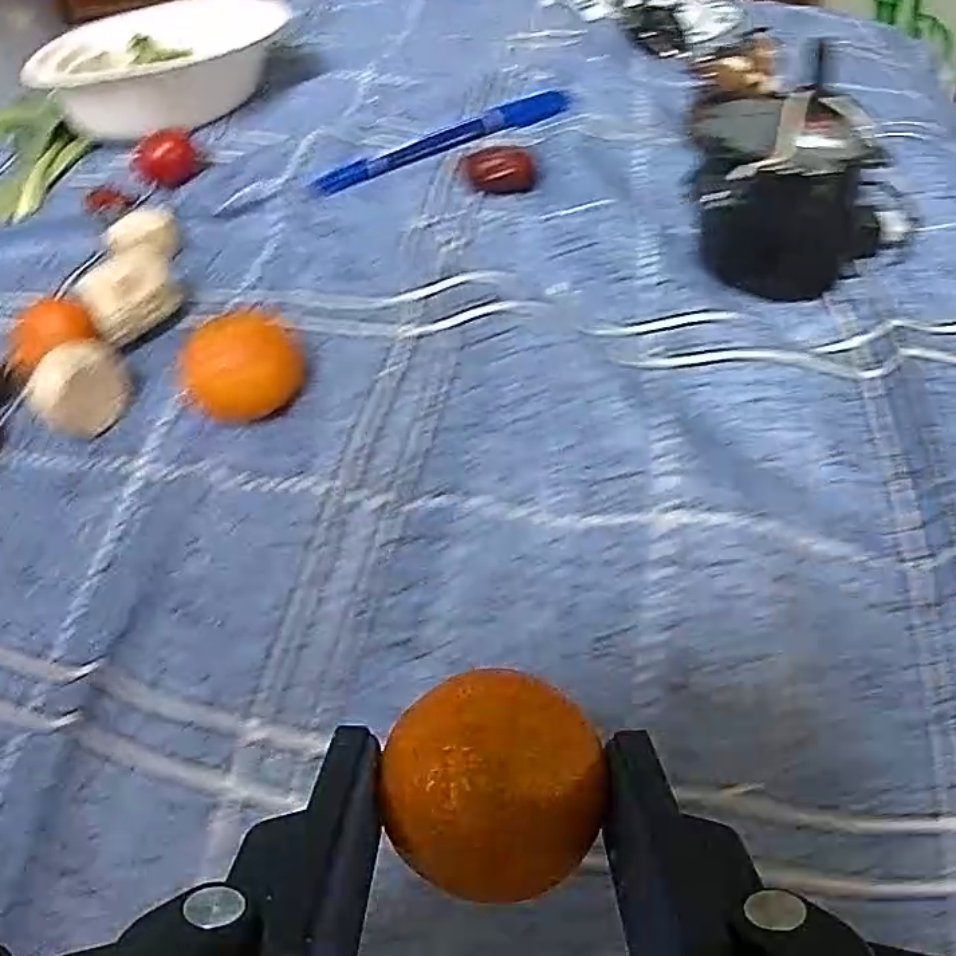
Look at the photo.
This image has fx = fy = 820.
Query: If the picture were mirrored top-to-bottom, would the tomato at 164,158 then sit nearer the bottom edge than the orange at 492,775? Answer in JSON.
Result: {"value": "yes"}
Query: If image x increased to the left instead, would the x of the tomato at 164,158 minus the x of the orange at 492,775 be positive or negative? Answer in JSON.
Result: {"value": "positive"}
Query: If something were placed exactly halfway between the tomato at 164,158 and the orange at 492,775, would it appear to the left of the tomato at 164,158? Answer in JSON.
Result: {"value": "no"}
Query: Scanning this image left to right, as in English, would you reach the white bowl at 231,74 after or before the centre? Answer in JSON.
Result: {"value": "before"}
